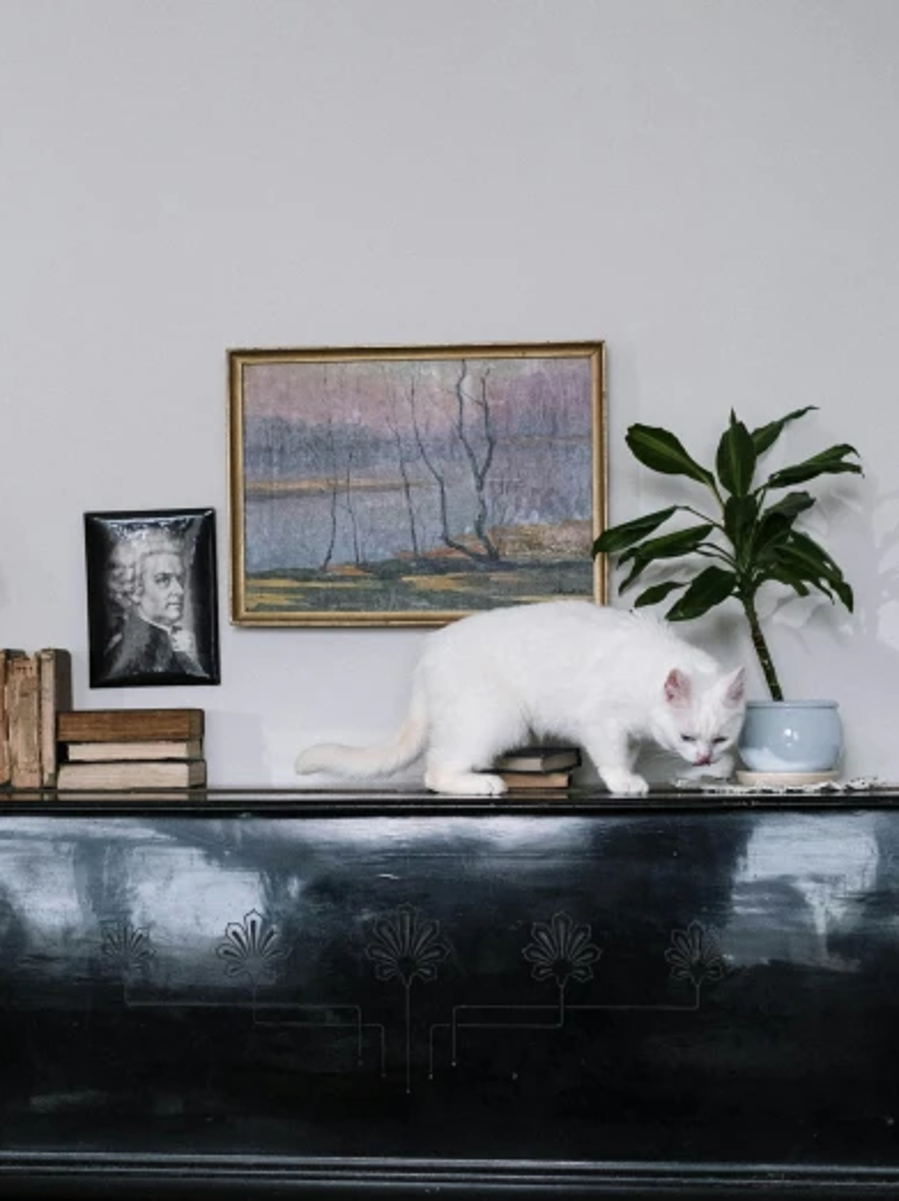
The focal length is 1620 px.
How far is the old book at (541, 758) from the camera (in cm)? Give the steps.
Endpoints: (495, 760), (579, 760)
Real size ≈ 14.0 cm
Apparent size = 579 − 495 = 84 px
Depth = focal length × real size / apparent size = 1620 × 14.0 / 84 = 270.0 cm
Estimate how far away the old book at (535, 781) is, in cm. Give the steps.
Endpoints: (497, 776), (572, 775)
Real size ≈ 12.4 cm
Apparent size = √((572 − 497)² + (776 − 775)²) = 75 px
Depth = focal length × real size / apparent size = 1620 × 12.4 / 75 = 267.8 cm
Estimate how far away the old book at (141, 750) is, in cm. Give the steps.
Endpoints: (63, 753), (203, 750)
Real size ≈ 23.9 cm
Apparent size = √((203 − 63)² + (753 − 750)²) = 140 px
Depth = focal length × real size / apparent size = 1620 × 23.9 / 140 = 276.6 cm
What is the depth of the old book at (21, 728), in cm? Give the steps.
Endpoints: (20, 651), (24, 789)
Real size ≈ 23.8 cm
Apparent size = √((24 − 20)² + (789 − 651)²) = 138 px
Depth = focal length × real size / apparent size = 1620 × 23.8 / 138 = 279.4 cm
